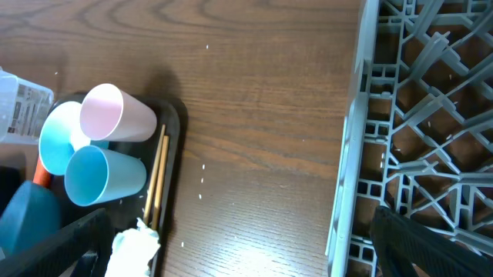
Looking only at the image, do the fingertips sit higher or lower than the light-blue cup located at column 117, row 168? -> In the image, the fingertips appear lower than the light-blue cup located at column 117, row 168.
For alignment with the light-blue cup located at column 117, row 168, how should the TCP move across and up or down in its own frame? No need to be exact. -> The in-plane displacement from the gripper axis to the light-blue cup located at column 117, row 168 amounts to 17 centimeters left and 10 centimeters down.
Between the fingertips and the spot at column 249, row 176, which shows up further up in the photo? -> In the photo, the spot at column 249, row 176 appears further up.
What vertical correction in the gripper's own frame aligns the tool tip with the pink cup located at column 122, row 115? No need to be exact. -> The TCP, moving up or down in the tool frame to center on the pink cup located at column 122, row 115, needs to go 3 centimeters down.
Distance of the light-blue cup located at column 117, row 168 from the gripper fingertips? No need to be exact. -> Measured at the fingertips, my distance to the light-blue cup located at column 117, row 168 is 28 centimeters.
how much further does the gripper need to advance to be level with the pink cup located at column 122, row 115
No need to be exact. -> The remaining forward travel before the fingers are even with the pink cup located at column 122, row 115 is 23 centimeters.
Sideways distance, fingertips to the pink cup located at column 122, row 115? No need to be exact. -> Seen from the wrist camera, the pink cup located at column 122, row 115 is offset from the fingertips by 16 centimeters left.
